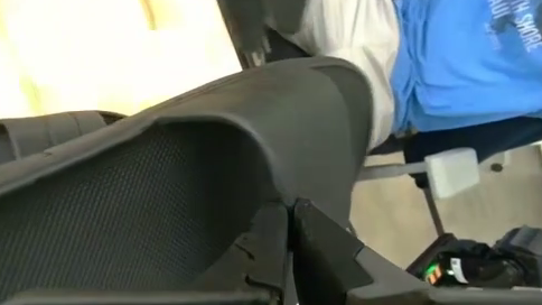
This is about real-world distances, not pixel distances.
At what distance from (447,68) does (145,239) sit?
84.3cm

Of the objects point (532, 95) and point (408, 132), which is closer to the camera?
point (532, 95)

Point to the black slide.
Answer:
[276, 192]

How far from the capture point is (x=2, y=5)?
0.311m

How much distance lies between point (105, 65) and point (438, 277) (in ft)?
1.789

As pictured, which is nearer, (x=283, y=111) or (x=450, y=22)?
(x=283, y=111)

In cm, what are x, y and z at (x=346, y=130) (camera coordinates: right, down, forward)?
(3.3, -0.9, 15.9)

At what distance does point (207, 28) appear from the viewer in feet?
1.420

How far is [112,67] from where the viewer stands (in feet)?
1.182

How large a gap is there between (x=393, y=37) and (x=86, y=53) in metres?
0.673

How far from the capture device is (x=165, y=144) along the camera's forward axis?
0.130m

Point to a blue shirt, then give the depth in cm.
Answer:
[482,51], 79.2 cm

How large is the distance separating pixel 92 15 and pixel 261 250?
0.369m

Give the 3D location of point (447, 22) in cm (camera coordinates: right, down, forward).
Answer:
(38.5, -28.3, 80.0)

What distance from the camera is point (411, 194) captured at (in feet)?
6.225

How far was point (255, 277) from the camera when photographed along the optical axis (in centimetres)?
6.2

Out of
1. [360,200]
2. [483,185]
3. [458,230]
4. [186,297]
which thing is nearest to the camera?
[186,297]

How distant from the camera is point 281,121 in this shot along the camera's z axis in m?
0.122

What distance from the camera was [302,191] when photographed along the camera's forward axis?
0.126 meters
